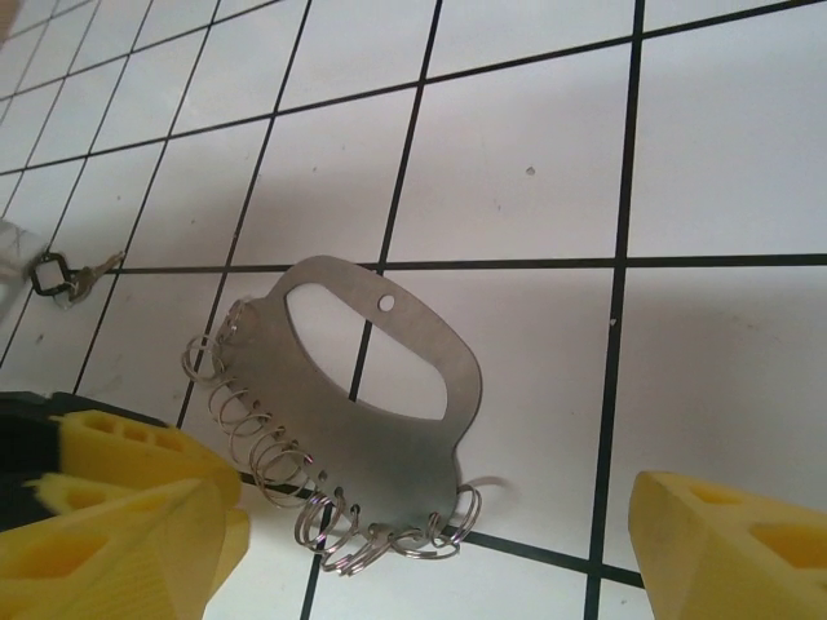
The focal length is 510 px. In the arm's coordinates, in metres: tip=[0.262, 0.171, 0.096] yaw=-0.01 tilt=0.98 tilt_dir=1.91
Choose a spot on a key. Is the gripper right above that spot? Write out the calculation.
Key: pixel (87, 277)
Spot straight below the gripper: (545, 522)
Offset right in the image ≈ -0.285 m
Offset up in the image ≈ 0.159 m
Image right, in the arm's axes = (cos(yaw), sin(yaw)) = (cos(-0.01), sin(-0.01)) = (1.000, -0.010)
Image up, in the arm's axes = (-sin(yaw), cos(yaw)) = (0.010, 1.000)
Move = offset right × image right + offset up × image up = -0.285 × (1.000, -0.010) + 0.159 × (0.010, 1.000) = (-0.283, 0.162) m
Target = tip + move = (0.262, 0.171) + (-0.283, 0.162) = (-0.021, 0.333) m
Length of the move = √((-0.283)² + 0.162²) = 0.326 m
Lined up (within 0.02 m)? 0.326 ≥ 0.02, so no
